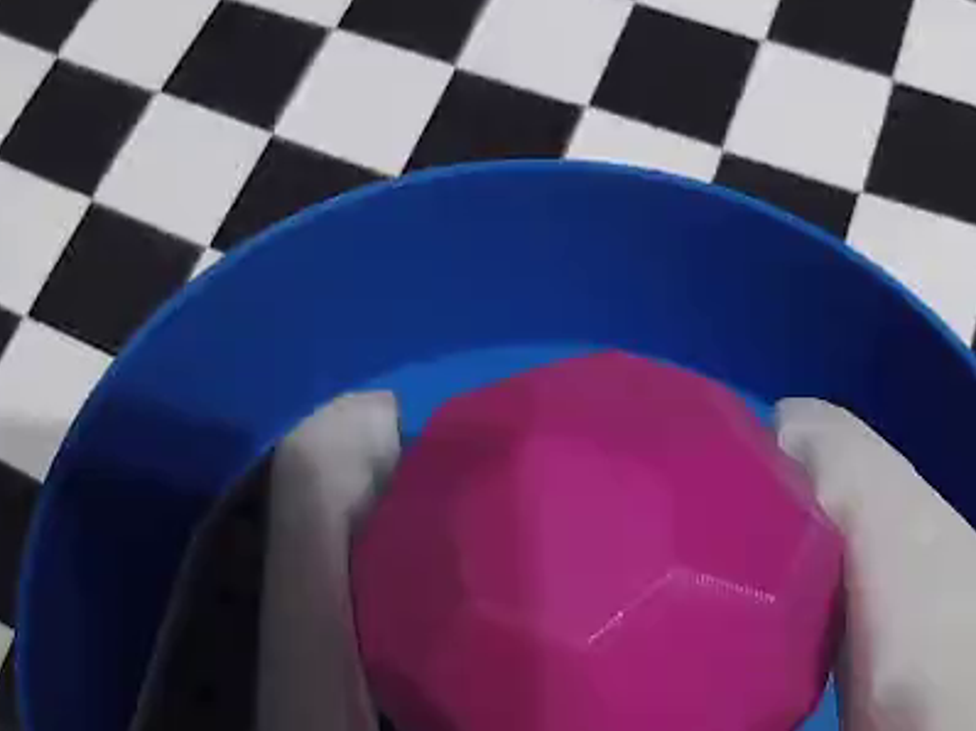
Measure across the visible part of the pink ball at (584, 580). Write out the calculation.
Physical size: about 3.5 cm
Endpoints: (351, 580), (839, 580)
Apparent size = 839 - 351 = 488 px
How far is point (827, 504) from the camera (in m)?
0.101
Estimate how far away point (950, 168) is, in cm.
18.9
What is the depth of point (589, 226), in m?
0.148
